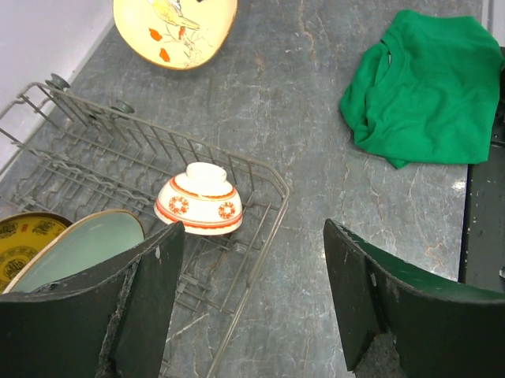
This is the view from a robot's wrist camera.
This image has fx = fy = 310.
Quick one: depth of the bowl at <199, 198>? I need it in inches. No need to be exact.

approximately 14 in

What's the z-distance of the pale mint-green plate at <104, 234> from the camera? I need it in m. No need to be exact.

approximately 0.32 m

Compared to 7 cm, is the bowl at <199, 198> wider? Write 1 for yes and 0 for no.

1

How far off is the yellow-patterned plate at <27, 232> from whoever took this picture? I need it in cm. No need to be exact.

approximately 37 cm

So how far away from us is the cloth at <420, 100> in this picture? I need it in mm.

approximately 478 mm

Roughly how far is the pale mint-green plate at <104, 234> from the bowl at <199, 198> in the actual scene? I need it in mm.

approximately 106 mm

